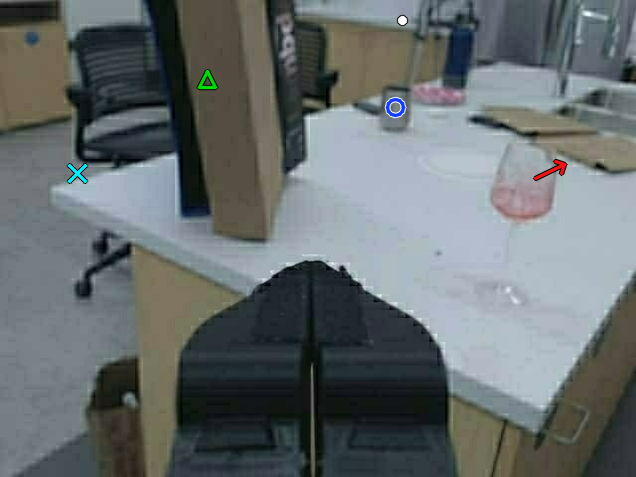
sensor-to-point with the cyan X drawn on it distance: 3.78 metres
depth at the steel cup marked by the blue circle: 1.64 metres
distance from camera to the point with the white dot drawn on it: 4.63 metres
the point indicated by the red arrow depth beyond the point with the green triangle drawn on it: 0.55 metres
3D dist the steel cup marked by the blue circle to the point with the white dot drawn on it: 3.28 metres
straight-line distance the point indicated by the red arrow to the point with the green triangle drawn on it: 0.91 metres
